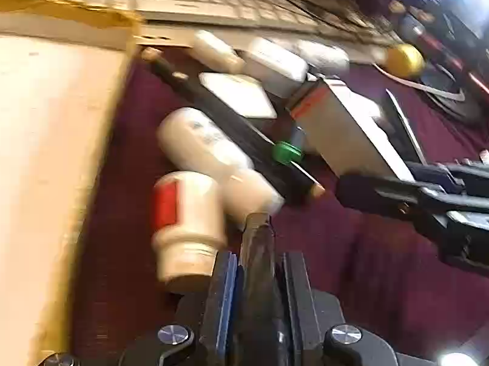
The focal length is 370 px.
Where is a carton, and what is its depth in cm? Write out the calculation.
Location: (344, 122)
Edges: (308, 88), (375, 175)
Size in pixels = √((375 − 308)² + (175 − 88)²) = 110 px
Physical size ≈ 5.3 cm
Distance = focal length × physical size / size in pixels = 370 × 5.3 / 110 = 17.8 cm
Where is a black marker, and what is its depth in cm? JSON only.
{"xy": [260, 303], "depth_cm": 9.3}
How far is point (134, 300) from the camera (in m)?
0.165
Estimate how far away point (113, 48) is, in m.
0.289
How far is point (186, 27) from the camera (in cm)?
34.1
